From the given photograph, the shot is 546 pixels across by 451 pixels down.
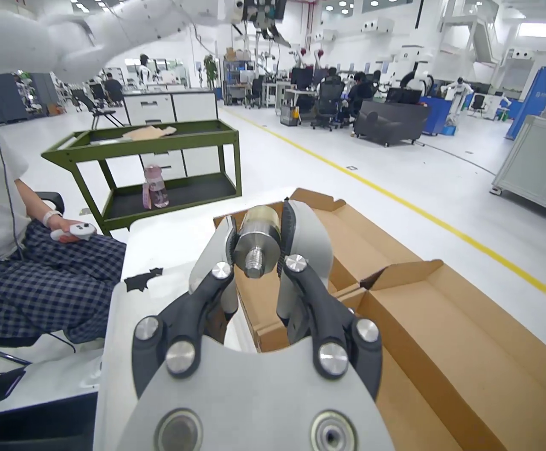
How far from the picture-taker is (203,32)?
5.324 meters

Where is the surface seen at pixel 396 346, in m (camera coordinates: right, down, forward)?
(0.215, 0.210, 0.316)

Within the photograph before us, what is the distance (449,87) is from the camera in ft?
13.883

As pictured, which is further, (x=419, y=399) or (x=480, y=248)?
(x=480, y=248)

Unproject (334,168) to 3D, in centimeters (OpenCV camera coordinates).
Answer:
(89.4, -64.0, 262.5)

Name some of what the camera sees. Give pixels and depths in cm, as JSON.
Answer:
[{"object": "green cart", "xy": [141, 144], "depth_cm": 77.1}]

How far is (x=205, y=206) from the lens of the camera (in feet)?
2.367

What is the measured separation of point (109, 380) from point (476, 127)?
814.1 centimetres

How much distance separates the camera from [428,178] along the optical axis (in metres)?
2.451

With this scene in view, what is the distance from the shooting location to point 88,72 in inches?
16.21

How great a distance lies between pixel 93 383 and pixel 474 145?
6298 mm

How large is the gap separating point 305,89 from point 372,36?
2.668 m

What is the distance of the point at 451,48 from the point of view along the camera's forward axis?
166.42 inches

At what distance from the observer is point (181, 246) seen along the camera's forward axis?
56.5 cm

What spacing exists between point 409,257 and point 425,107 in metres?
4.351

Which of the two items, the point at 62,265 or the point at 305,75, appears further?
the point at 305,75

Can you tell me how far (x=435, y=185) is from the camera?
7.535 ft

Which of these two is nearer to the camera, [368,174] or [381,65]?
[368,174]
